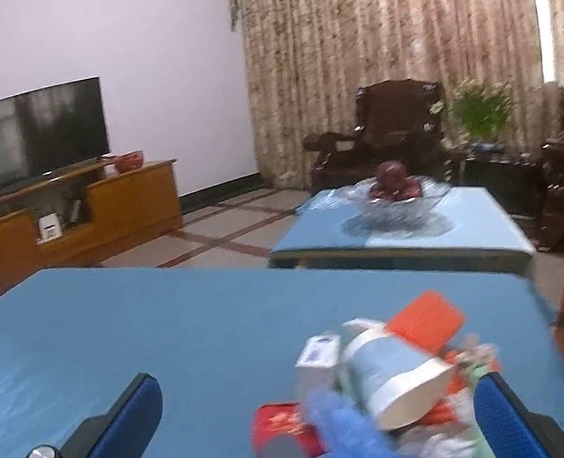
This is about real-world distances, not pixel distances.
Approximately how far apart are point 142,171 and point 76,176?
558 mm

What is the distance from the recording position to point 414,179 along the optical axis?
892 millimetres

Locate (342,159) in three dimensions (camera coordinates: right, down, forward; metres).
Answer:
(0.451, -0.531, 2.835)

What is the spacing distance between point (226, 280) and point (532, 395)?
1.834 feet

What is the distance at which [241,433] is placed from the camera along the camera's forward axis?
1.123ft

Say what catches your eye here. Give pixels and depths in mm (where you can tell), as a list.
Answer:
- tipped paper cup [400, 384]: 251 mm
- cabinet [130, 203]: 2870 mm
- blue-clothed table [132, 332]: 572 mm
- glass fruit bowl [400, 206]
- small white carton [317, 366]: 290 mm
- red can [283, 434]: 274 mm

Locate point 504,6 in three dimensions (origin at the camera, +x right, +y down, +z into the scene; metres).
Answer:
(1.558, -1.715, 2.085)

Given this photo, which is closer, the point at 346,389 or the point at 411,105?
the point at 346,389

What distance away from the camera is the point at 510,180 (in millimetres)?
2011

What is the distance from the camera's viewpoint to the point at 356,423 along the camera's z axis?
22.6 cm

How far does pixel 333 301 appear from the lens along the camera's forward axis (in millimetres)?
580

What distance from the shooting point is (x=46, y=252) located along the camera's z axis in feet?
7.709

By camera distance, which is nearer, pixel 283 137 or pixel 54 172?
pixel 54 172

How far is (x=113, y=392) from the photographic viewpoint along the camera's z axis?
0.428 meters

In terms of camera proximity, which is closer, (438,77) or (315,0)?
(438,77)

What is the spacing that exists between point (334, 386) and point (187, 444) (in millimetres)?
174

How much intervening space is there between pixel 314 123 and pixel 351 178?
4.413ft

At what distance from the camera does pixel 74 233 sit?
8.321 ft
